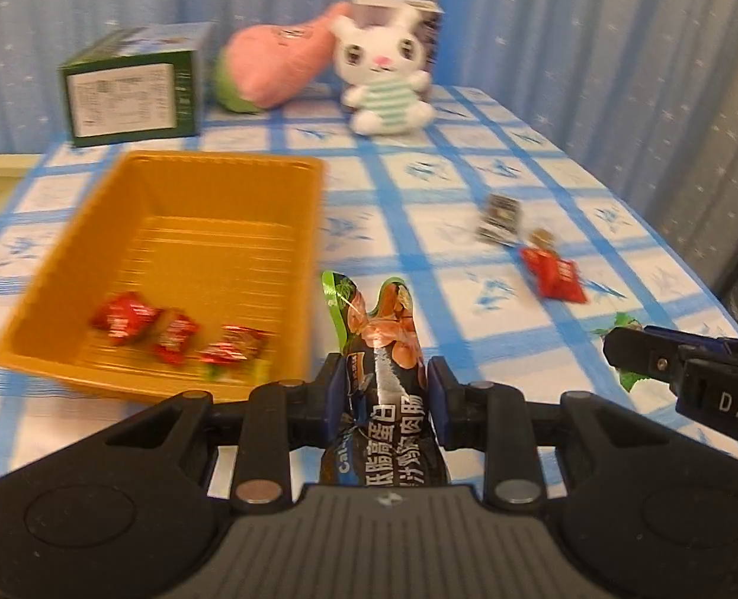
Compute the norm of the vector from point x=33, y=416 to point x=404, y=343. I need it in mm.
285 mm

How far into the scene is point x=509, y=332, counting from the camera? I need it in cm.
36.4 cm

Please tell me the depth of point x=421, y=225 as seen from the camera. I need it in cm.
46.0 cm

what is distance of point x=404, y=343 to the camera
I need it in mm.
153 mm

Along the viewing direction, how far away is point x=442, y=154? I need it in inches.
22.8 in

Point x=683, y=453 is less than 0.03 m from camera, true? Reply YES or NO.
NO

